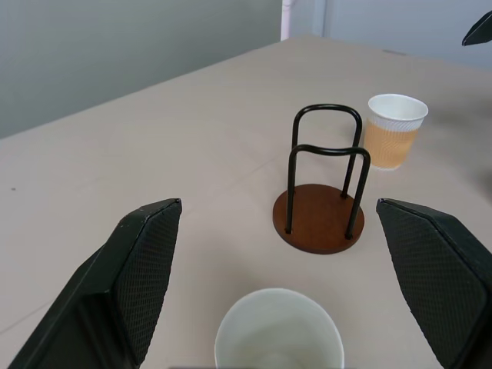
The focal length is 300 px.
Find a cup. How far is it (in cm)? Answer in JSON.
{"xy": [275, 328], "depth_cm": 21.1}
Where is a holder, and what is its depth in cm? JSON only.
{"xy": [318, 228], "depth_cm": 33.2}
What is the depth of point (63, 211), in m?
0.391
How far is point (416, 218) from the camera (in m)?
0.080
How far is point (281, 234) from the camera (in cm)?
33.2
